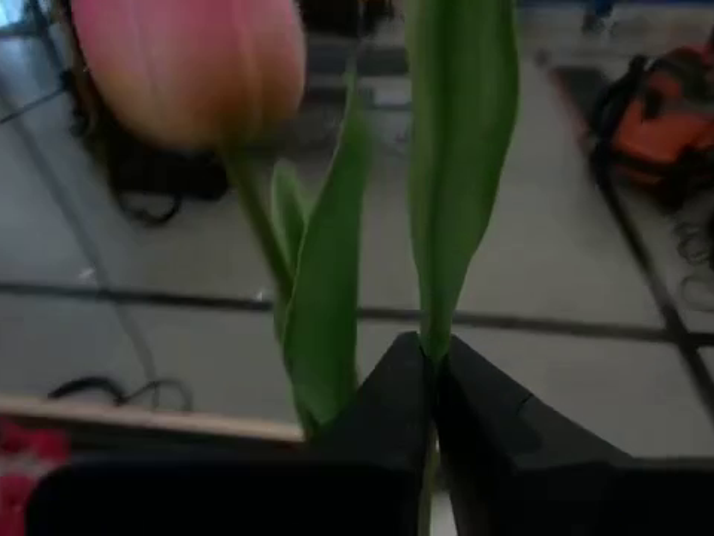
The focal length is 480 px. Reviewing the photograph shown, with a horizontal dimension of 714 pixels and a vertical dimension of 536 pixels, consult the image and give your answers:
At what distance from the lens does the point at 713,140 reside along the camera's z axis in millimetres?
2047

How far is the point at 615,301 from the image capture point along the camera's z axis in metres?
1.692

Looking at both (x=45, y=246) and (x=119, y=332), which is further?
(x=45, y=246)

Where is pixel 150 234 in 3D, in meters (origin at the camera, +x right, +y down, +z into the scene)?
(-0.896, -0.146, 2.162)

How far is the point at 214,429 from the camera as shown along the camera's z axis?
0.350m

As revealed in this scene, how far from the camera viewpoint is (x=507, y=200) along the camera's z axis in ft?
7.497

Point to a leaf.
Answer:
[463,149]

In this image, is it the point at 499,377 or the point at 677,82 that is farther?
the point at 677,82

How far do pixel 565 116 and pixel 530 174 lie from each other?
0.906 meters

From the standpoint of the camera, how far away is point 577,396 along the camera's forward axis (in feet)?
4.513

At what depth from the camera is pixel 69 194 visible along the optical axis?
2.481 meters

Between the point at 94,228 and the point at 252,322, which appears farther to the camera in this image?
the point at 94,228

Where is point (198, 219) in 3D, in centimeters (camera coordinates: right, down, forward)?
(-71.8, -22.0, 224.8)

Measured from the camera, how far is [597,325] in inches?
62.99

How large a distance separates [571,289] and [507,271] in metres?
0.243

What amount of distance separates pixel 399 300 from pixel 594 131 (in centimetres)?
157.0

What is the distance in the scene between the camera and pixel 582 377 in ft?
4.690

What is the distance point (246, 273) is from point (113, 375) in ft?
1.945
